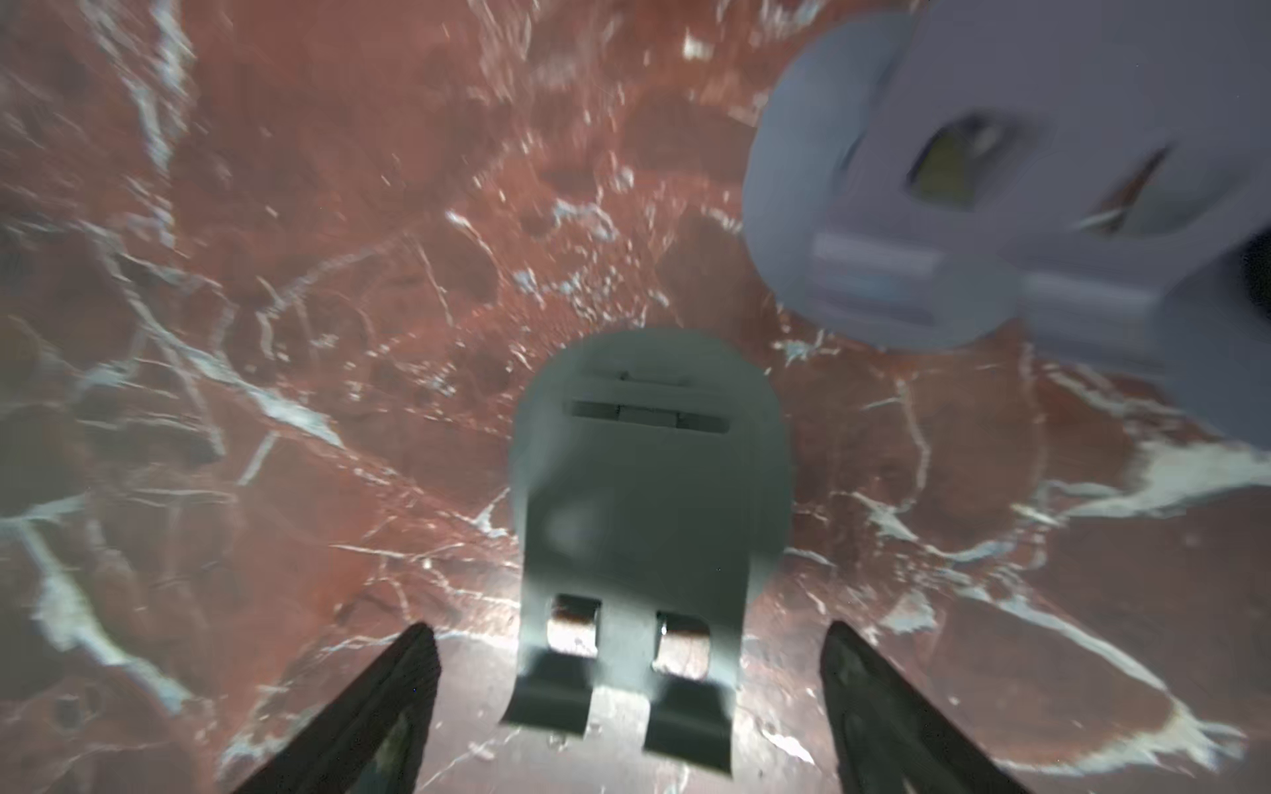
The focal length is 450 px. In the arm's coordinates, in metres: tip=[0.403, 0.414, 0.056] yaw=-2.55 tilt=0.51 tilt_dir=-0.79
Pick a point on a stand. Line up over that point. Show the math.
Stand: pixel (646, 495)
Spot straight below the gripper: (635, 603)
Offset right in the image ≈ 0.003 m
Offset up in the image ≈ 0.027 m
Image right, in the arm's axes = (cos(yaw), sin(yaw)) = (cos(-2.55), sin(-2.55)) = (-0.830, -0.558)
Image up, in the arm's axes = (-sin(yaw), cos(yaw)) = (0.558, -0.830)
Move = offset right × image right + offset up × image up = 0.003 × (-0.830, -0.558) + 0.027 × (0.558, -0.830) = (0.013, -0.024) m
New position = tip + move = (0.403, 0.414) + (0.013, -0.024) = (0.416, 0.390) m
Length of the move = √(0.013² + (-0.024)²) = 0.027 m
Lined up to begin with (within 0.02 m)? 0.027 ≥ 0.02, so no
